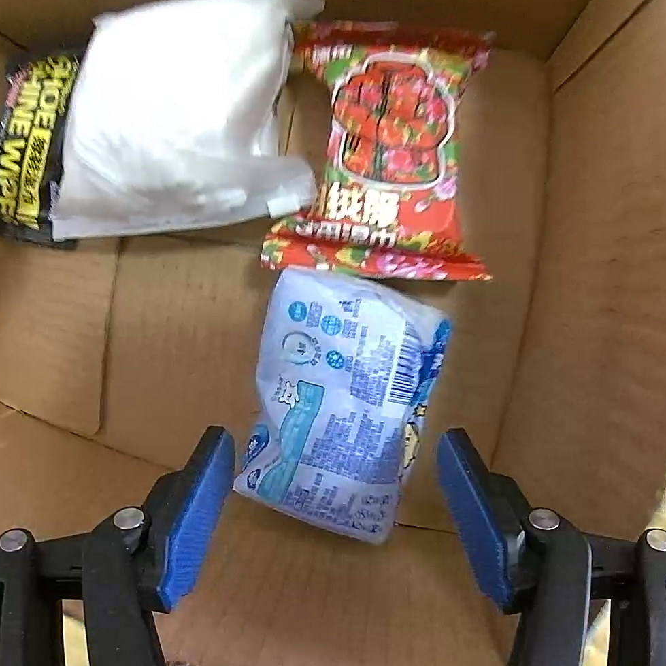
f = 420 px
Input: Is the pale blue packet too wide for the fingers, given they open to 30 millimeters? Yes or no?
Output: yes
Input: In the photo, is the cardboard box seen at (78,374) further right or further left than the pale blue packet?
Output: left
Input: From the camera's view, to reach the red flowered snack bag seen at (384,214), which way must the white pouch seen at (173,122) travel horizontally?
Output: right
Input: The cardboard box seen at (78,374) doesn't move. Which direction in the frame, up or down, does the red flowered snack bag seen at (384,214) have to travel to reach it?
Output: down
